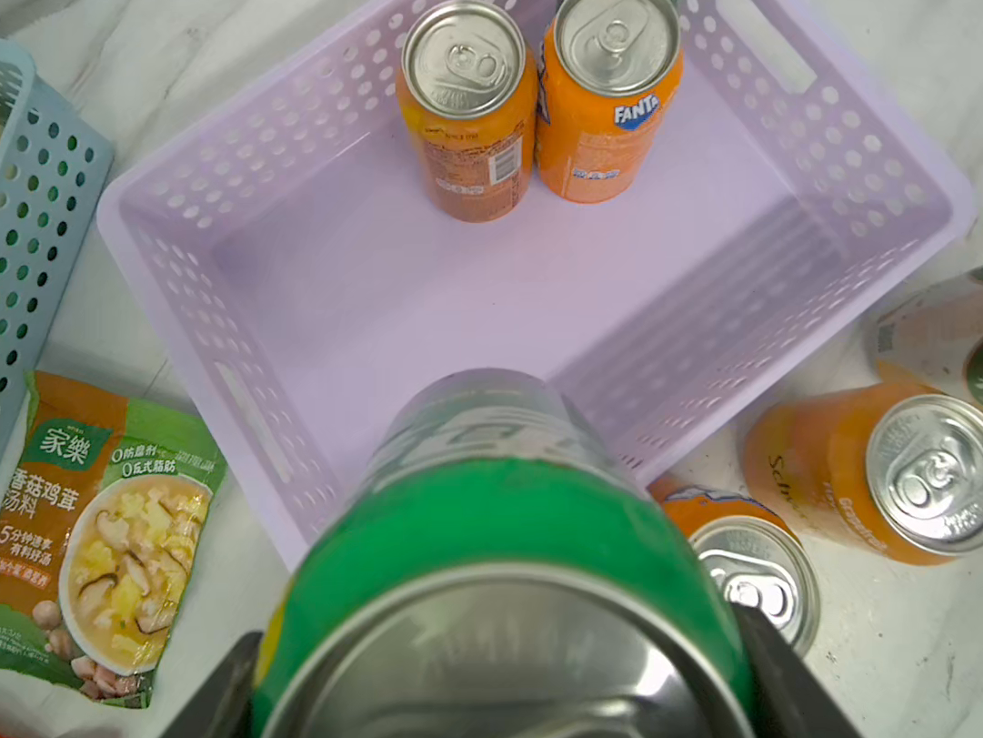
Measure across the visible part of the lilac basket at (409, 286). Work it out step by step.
Physical size: about 33.3 cm
Opposite edges: (219, 446), (821, 21)
Size in pixels = sqrt((821 - 219)^2 + (446 - 21)^2) = 737 px
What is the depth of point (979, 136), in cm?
35.7
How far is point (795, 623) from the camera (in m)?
0.218
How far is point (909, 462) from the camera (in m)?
0.227
